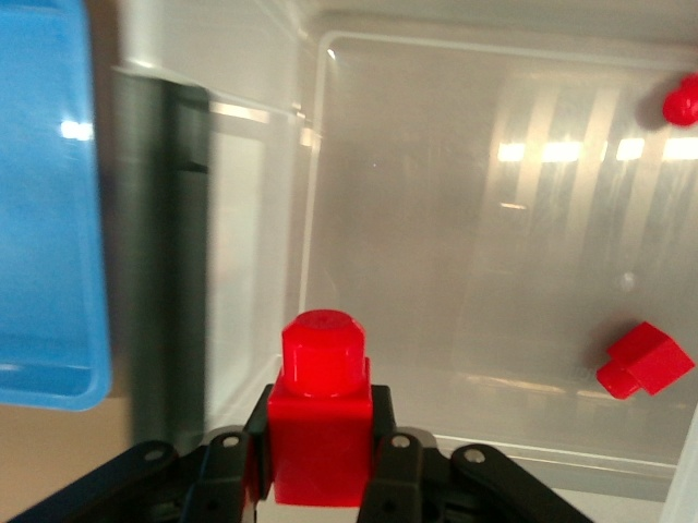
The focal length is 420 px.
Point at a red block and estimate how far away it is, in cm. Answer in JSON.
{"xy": [321, 403], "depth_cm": 12.9}
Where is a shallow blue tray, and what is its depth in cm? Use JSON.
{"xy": [55, 340], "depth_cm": 36.7}
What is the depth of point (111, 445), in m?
0.388
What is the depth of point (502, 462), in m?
0.107
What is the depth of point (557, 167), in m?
0.302
